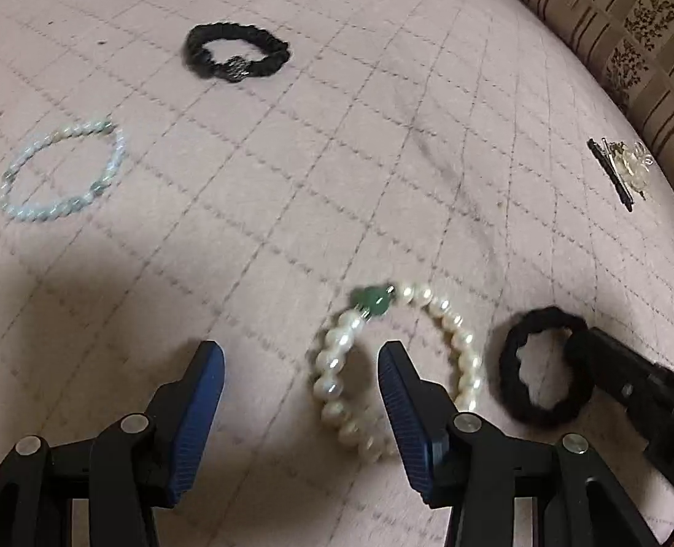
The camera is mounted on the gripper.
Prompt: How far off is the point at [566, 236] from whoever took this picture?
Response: It's roughly 191 mm from the lens.

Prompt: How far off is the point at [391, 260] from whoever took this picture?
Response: It's roughly 155 mm from the lens.

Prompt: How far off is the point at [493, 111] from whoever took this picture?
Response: It's roughly 220 mm from the lens.

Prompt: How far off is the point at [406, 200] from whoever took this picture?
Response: It's roughly 169 mm from the lens.

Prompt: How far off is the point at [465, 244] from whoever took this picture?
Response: It's roughly 168 mm from the lens.

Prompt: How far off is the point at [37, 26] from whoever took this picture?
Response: It's roughly 156 mm from the lens.

